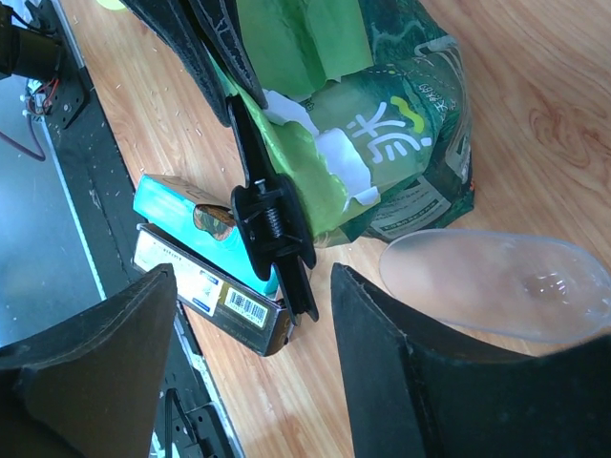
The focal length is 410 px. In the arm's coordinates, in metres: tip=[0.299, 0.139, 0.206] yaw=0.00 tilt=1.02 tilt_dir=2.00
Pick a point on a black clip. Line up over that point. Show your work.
Black clip: at (266, 205)
Where the gripper would land: (266, 272)
Error right in the picture ≈ 0.003 m
Error up in the picture ≈ 0.025 m
Picture right, in the arm's axes = (cos(yaw), sin(yaw)) = (cos(0.00), sin(0.00)) = (1.000, 0.000)
Picture up, in the arm's axes = (-sin(yaw), cos(yaw)) = (0.000, 1.000)
Move = error right × picture right + error up × picture up = 0.003 × (1.000, 0.000) + 0.025 × (0.000, 1.000) = (0.003, 0.025) m
Goal = tip + move = (0.299, 0.139) + (0.003, 0.025) = (0.302, 0.164) m
Length of the move = √(0.003² + 0.025²) = 0.025 m
Already lined up (within 0.02 m)? 0.025 ≥ 0.02, so no
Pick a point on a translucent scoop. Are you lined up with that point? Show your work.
Translucent scoop: at (522, 286)
Where the gripper would land: (266, 272)
Error right in the picture ≈ 0.080 m
Error up in the picture ≈ -0.022 m
Picture right, in the arm's axes = (cos(yaw), sin(yaw)) = (cos(0.00), sin(0.00)) = (1.000, 0.000)
Picture up, in the arm's axes = (-sin(yaw), cos(yaw)) = (0.000, 1.000)
Move = error right × picture right + error up × picture up = 0.080 × (1.000, 0.000) + (-0.022) × (0.000, 1.000) = (0.080, -0.022) m
Goal = tip + move = (0.299, 0.139) + (0.080, -0.022) = (0.379, 0.117) m
Length of the move = √(0.080² + (-0.022)²) = 0.083 m
Lined up (within 0.02 m)? 0.083 ≥ 0.02, so no
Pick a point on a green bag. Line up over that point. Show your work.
Green bag: at (356, 57)
Where the gripper would land: (266, 272)
Error right in the picture ≈ 0.022 m
Error up in the picture ≈ 0.090 m
Picture right, in the arm's axes = (cos(yaw), sin(yaw)) = (cos(0.00), sin(0.00)) = (1.000, 0.000)
Picture up, in the arm's axes = (-sin(yaw), cos(yaw)) = (0.000, 1.000)
Move = error right × picture right + error up × picture up = 0.022 × (1.000, 0.000) + 0.090 × (0.000, 1.000) = (0.022, 0.090) m
Goal = tip + move = (0.299, 0.139) + (0.022, 0.090) = (0.321, 0.229) m
Length of the move = √(0.022² + 0.090²) = 0.093 m
Already lined up (within 0.02 m)? 0.093 ≥ 0.02, so no
